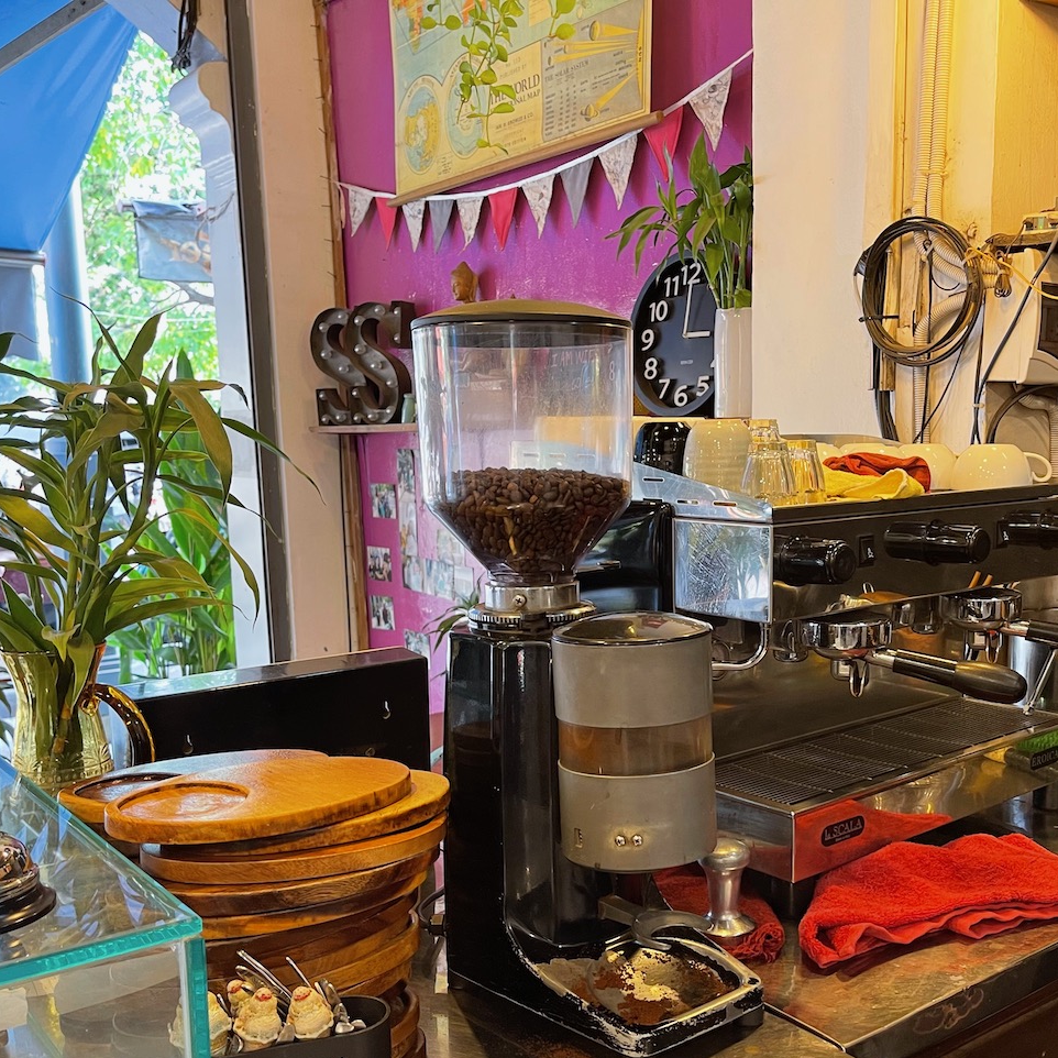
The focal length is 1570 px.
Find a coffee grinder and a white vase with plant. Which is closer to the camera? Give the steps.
Coffee grinder: pixel (564, 703), depth ≈ 121.1 cm
White vase with plant: pixel (718, 250), depth ≈ 217.9 cm
Comparison: 121.1 < 217.9
Closer: coffee grinder
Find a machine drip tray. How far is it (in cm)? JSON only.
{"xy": [874, 751], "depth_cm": 158.0}
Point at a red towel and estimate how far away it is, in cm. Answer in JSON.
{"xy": [949, 893], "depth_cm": 144.4}
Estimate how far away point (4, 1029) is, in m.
1.014
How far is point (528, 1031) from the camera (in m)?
1.251
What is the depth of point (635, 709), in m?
1.187
